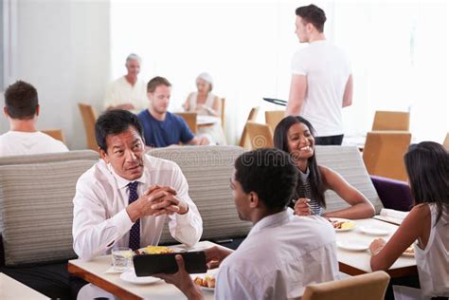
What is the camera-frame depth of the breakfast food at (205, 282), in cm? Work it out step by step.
Edges: (193, 281), (215, 282)
Physical size across the view ≈ 7.7 cm
Size in the image = √((215 − 193)² + (282 − 281)²) = 22 px
Focal length ≈ 780 px
Distance from the camera = focal length × physical size / size in the image = 780 × 7.7 / 22 = 273.0 cm
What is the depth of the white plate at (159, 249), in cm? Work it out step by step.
Edges: (137, 250), (187, 250)
Physical size across the view ≈ 21.0 cm
Size in the image = 187 − 137 = 50 px
Distance from the camera = focal length × physical size / size in the image = 780 × 21.0 / 50 = 327.6 cm
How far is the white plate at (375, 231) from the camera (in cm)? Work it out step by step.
Edges: (358, 229), (389, 232)
Physical size across the view ≈ 15.2 cm
Size in the image = √((389 − 358)² + (232 − 229)²) = 31 px
Distance from the camera = focal length × physical size / size in the image = 780 × 15.2 / 31 = 382.5 cm
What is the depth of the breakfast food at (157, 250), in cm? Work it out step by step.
Edges: (142, 250), (173, 250)
Physical size across the view ≈ 12.7 cm
Size in the image = 173 − 142 = 31 px
Distance from the camera = focal length × physical size / size in the image = 780 × 12.7 / 31 = 319.5 cm
